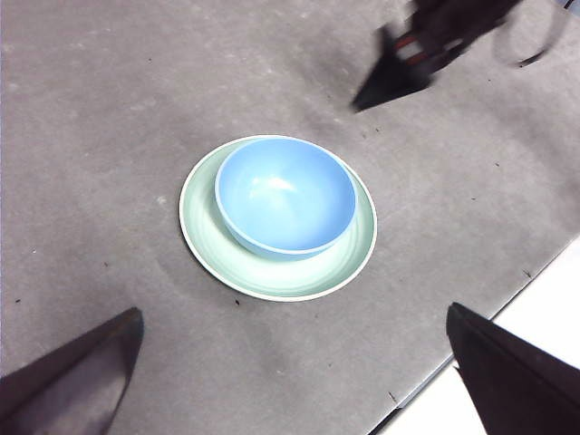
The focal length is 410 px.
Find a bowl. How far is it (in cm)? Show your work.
Pixel: (285, 196)
Opposite edges: (224, 222), (347, 172)
Apparent size = sqrt((347 - 224)^2 + (222 - 172)^2) = 133 px
Real size: about 13.8 cm
Distance from the camera = focal length * real size / apparent size = 410 * 13.8 / 133 = 42.5 cm
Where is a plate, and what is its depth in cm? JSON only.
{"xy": [271, 280], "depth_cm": 39.0}
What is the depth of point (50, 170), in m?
0.419
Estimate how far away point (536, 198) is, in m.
0.522
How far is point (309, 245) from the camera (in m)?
0.411
